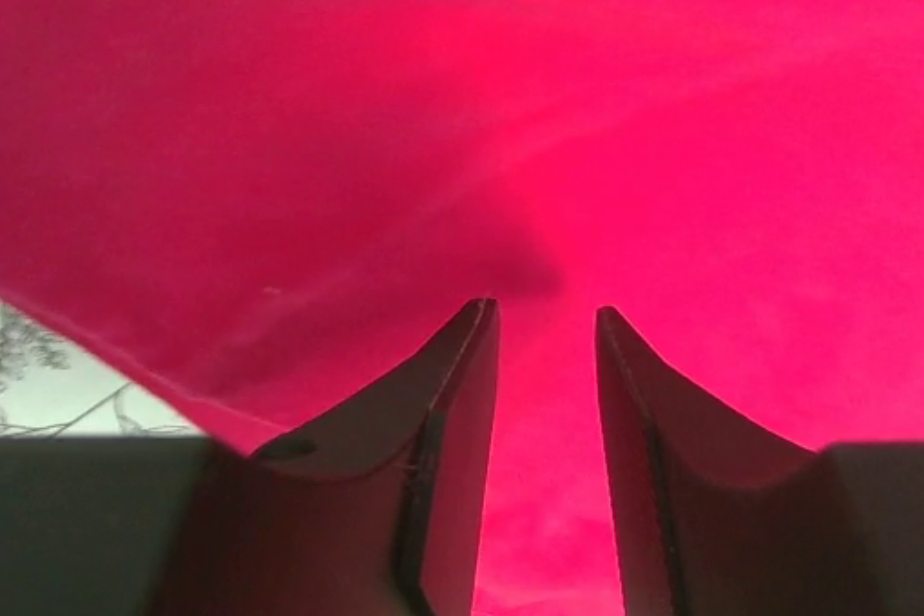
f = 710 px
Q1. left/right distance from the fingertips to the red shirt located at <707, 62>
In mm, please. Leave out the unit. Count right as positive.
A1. 35

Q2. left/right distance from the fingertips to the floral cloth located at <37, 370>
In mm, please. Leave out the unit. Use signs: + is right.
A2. -106

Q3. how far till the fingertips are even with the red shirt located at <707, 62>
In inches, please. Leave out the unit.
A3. 1.6

